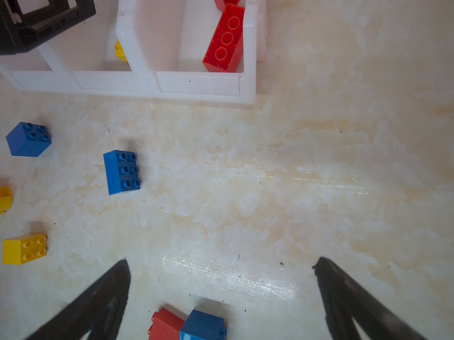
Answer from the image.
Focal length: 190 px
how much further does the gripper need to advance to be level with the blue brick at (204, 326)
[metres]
0.046
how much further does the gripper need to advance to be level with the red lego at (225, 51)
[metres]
0.172
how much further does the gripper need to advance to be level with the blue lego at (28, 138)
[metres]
0.205
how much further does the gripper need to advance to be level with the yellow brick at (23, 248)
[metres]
0.132
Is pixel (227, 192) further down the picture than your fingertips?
no
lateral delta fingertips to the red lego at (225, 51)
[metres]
0.006 right
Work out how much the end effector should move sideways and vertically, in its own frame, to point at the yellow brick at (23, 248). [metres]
0.279 left / 0.140 down
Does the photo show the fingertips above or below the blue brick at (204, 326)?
above
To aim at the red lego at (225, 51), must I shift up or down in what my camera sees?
up
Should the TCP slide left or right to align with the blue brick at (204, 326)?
left
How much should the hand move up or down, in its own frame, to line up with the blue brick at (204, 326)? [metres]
0.151 down
